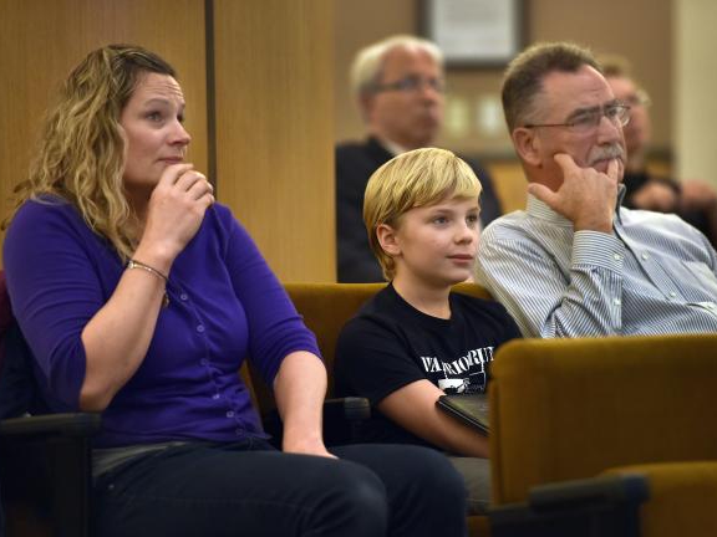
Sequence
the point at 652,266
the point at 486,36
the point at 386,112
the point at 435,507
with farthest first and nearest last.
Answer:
the point at 486,36 → the point at 386,112 → the point at 652,266 → the point at 435,507

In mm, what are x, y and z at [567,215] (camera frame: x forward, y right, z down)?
(5748, 452, -115)

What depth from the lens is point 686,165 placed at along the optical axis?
15.3 meters

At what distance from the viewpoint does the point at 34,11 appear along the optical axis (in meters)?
5.41

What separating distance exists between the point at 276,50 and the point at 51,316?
195 cm

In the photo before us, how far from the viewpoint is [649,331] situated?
18.8 feet

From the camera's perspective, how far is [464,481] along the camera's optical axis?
15.4 feet

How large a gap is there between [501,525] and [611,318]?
1.68m

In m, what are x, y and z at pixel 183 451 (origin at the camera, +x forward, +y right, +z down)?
(4.32, -0.28, 0.30)

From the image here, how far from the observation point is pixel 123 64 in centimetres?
473

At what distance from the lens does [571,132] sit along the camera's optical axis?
6.08m

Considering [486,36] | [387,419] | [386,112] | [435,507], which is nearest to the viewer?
[435,507]

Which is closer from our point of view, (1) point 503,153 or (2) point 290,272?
(2) point 290,272

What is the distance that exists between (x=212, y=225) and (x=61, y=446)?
38.8 inches

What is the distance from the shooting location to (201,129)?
5736 millimetres

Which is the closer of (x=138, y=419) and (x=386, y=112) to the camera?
(x=138, y=419)

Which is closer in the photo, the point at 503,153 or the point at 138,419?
the point at 138,419

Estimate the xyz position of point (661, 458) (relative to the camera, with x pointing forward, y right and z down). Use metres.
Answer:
(4.03, 0.46, 0.29)

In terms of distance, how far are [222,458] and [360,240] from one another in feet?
12.8

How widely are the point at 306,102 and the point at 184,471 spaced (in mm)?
2184

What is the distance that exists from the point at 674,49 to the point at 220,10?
10.1 metres

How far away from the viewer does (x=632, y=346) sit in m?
4.02

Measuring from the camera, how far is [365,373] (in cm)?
490
